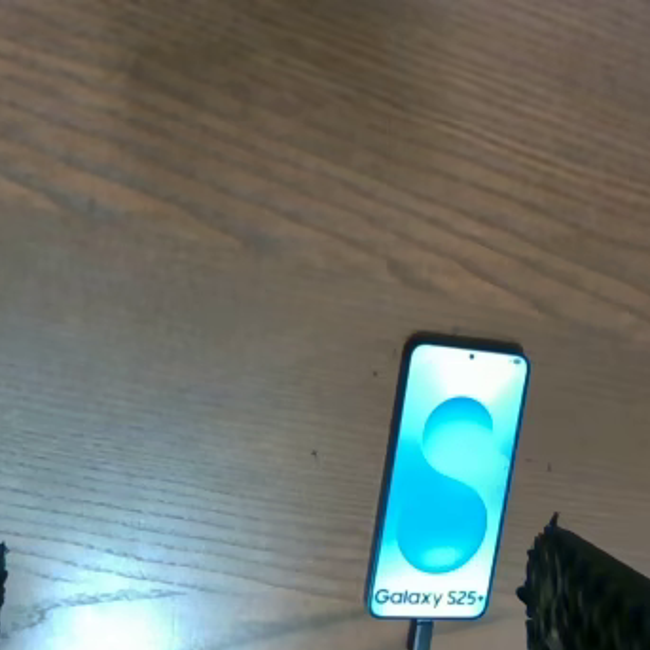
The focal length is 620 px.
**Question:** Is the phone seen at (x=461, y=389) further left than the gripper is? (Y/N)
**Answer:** N

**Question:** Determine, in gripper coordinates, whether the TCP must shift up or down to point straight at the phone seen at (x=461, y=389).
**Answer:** down

